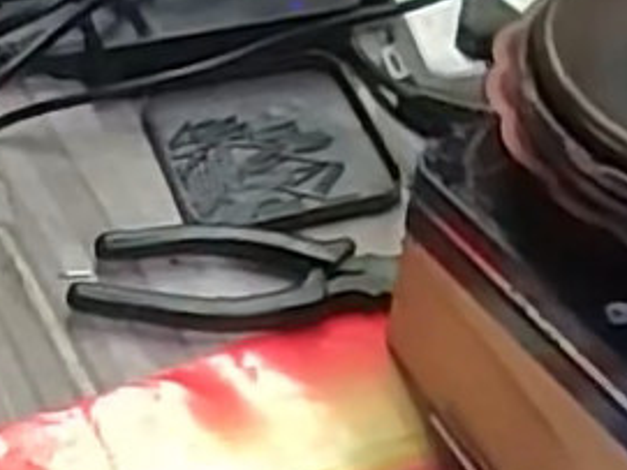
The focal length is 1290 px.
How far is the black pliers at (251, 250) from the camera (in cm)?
53.6
